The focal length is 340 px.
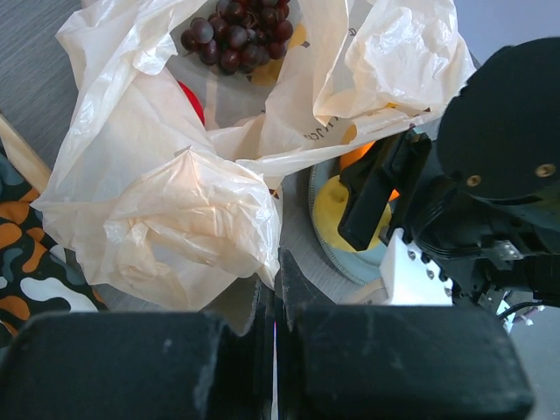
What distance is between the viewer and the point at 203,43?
33.0 centimetres

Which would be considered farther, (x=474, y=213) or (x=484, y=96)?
(x=474, y=213)

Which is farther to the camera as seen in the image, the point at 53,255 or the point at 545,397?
the point at 545,397

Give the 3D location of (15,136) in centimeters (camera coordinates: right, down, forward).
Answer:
(-20.0, -5.7, 25.6)

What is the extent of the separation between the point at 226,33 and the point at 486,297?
18.77 inches

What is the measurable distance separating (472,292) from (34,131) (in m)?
0.550

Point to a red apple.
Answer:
(193, 100)

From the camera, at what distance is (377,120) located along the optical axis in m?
0.236

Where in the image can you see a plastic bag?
(175, 201)

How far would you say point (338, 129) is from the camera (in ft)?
0.787

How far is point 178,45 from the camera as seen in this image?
354mm

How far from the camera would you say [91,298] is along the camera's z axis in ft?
0.870

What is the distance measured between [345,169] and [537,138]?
0.201m

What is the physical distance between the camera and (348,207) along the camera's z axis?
228 mm

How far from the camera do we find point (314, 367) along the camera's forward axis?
31mm

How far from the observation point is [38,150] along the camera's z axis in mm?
304

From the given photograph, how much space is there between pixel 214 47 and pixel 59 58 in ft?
0.472

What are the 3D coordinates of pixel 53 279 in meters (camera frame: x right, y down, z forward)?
(-0.164, 0.049, 0.246)

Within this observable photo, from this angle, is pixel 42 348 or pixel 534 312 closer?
pixel 42 348
